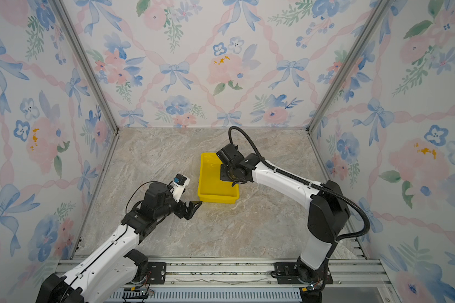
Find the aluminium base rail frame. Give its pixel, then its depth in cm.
(277, 277), 74.4 cm
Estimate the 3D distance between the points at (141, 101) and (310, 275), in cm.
105.9
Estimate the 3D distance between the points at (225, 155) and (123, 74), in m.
0.671
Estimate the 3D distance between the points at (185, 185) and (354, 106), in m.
0.838
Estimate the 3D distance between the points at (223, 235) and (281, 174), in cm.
42.9
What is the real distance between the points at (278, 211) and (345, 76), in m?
0.705
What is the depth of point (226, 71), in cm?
98.3
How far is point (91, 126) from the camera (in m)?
1.024
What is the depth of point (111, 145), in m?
1.207
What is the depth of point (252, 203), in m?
0.930
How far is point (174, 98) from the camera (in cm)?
110.0
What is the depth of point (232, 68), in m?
0.979
